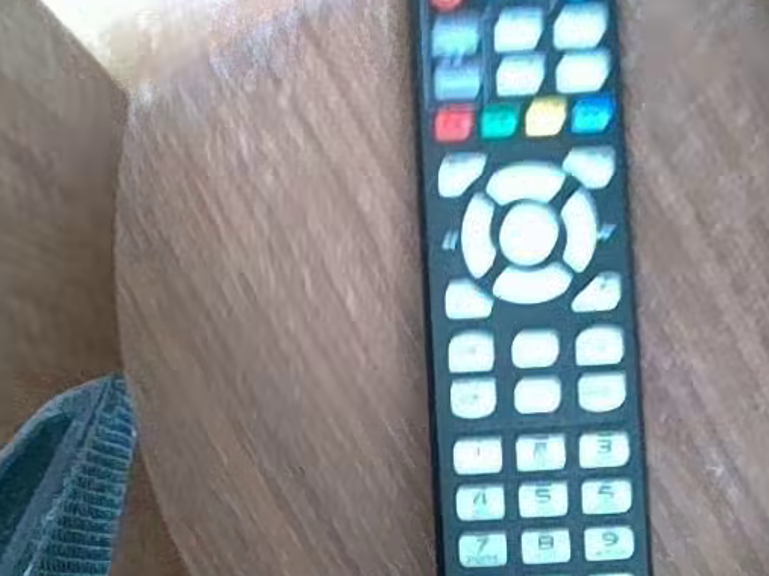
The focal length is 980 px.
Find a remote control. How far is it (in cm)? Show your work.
Location: (527, 216)
Edge pixels: (427, 334), (634, 323)
Span in pixels = √((634 − 427)² + (334 − 323)²) = 207 px
Physical span ≈ 4.9 cm
Depth = focal length × physical span / span in pixels = 980 × 4.9 / 207 = 23.2 cm
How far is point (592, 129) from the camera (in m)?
0.230
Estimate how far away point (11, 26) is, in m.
0.194
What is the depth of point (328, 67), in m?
0.248
